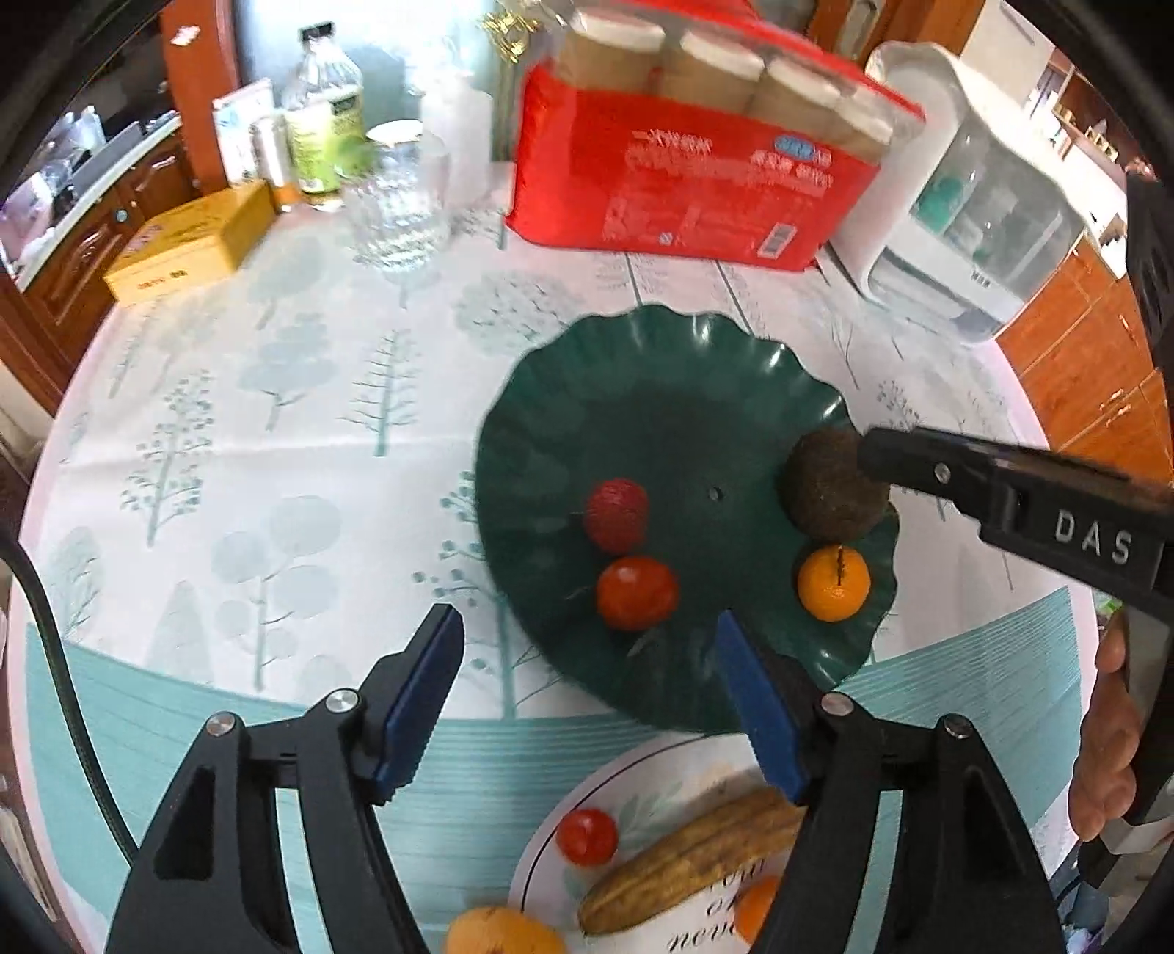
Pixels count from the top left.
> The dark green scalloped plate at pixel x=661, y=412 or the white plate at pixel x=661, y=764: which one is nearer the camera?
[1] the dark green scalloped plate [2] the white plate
2
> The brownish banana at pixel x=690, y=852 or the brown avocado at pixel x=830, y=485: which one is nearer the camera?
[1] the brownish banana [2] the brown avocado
1
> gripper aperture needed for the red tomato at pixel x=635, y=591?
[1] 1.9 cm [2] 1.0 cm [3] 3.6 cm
3
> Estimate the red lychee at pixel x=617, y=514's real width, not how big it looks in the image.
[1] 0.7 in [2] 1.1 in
2
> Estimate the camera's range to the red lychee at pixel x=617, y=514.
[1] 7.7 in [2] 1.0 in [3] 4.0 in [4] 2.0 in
1
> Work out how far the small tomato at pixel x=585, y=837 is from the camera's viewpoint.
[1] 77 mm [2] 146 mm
2
